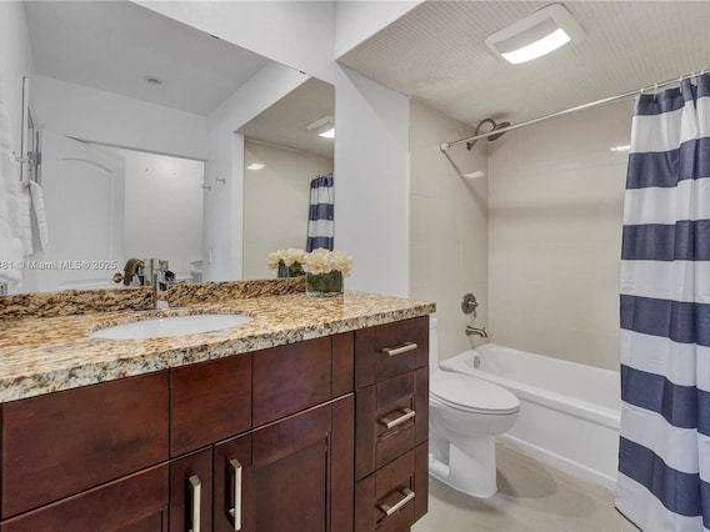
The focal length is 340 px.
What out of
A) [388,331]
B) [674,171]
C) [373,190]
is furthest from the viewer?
[373,190]

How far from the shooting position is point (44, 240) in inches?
39.5

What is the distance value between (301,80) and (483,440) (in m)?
1.96

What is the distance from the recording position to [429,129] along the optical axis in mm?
2308

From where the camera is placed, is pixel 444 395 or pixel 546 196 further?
pixel 546 196

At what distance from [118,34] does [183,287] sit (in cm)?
88

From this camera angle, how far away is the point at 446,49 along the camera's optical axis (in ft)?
5.55

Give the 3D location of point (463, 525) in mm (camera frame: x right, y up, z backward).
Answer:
(474, -1135, -1504)

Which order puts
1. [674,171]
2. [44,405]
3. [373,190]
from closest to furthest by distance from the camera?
1. [44,405]
2. [674,171]
3. [373,190]

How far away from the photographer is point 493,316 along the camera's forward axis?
2.81 metres

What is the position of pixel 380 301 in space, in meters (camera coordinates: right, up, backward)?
(0.10, -0.13, -1.29)

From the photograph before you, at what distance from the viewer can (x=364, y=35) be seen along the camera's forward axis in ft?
5.34

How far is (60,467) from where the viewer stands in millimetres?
536

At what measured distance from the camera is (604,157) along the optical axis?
2253 millimetres

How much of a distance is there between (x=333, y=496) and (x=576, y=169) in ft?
8.22

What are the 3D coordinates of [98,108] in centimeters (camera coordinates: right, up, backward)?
(-83, 51, -111)

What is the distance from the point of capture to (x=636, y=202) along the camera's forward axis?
149 centimetres

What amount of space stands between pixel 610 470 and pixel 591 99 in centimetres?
216

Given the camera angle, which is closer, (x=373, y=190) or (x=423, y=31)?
(x=423, y=31)

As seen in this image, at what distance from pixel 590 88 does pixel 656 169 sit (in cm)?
88

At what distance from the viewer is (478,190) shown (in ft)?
8.87

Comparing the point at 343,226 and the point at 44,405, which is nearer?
the point at 44,405

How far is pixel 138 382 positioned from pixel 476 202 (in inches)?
102
